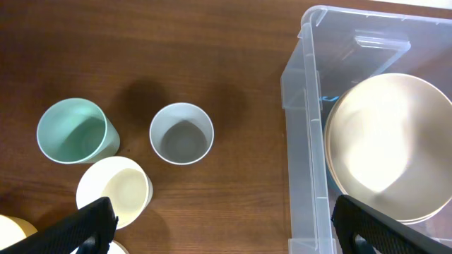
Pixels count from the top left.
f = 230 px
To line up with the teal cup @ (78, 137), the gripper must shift left.
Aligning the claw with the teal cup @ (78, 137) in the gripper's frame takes 21.4 centimetres left and 8.5 centimetres down.
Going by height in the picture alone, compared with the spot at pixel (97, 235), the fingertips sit higher.
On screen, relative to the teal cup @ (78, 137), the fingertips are lower.
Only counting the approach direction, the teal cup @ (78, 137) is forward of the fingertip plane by 21.8 centimetres.
